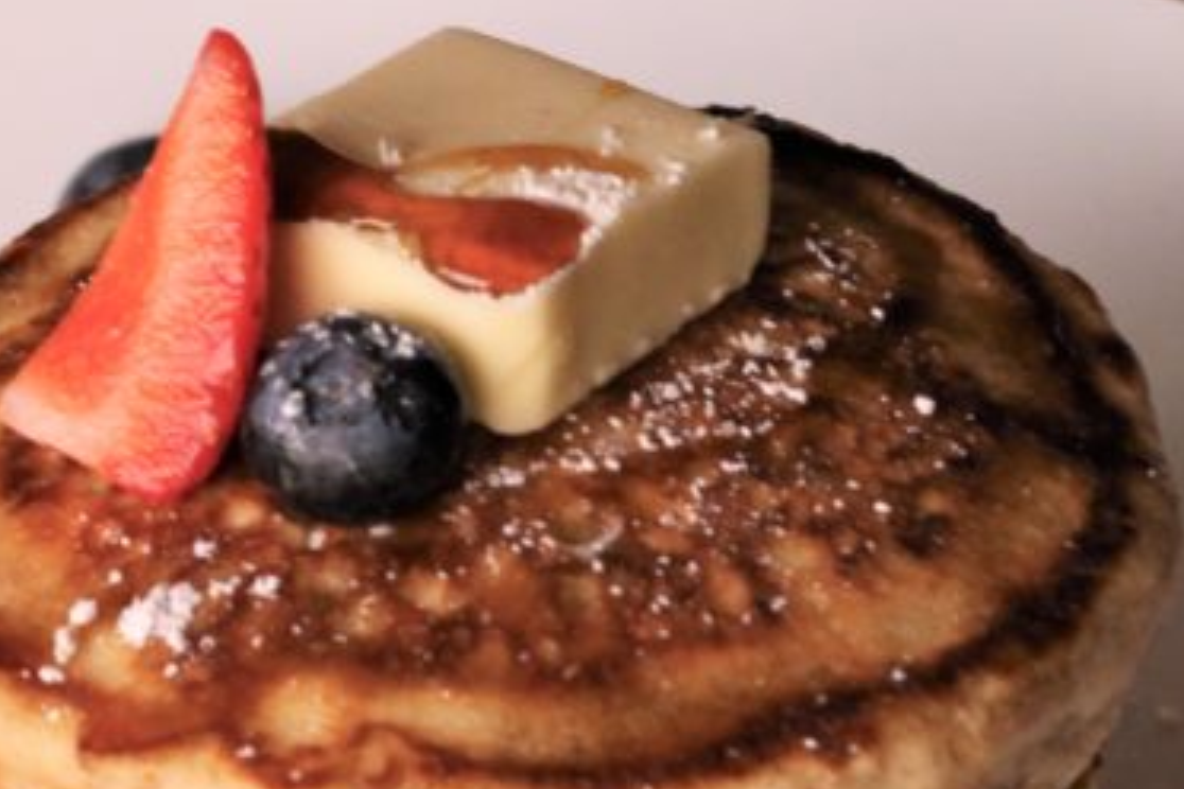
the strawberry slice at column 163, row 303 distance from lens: 19 inches
